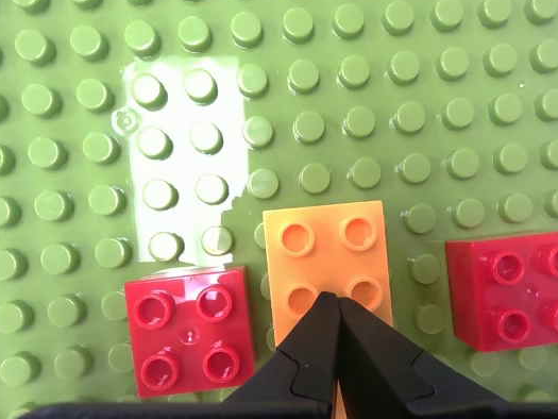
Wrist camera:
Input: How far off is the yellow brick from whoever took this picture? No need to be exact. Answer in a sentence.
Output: The camera sees the yellow brick at a depth of 0.10 m.
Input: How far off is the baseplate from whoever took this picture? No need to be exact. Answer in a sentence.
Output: The camera sees the baseplate at a depth of 0.11 m.
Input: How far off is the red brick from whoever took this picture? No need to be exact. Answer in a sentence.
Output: The camera sees the red brick at a depth of 0.10 m.
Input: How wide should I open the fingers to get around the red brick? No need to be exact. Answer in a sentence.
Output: The real width of the red brick is roughly 0.03 m.
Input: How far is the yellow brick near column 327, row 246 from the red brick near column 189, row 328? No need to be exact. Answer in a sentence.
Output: The straight-line distance between the yellow brick and the red brick is 0.04 m.
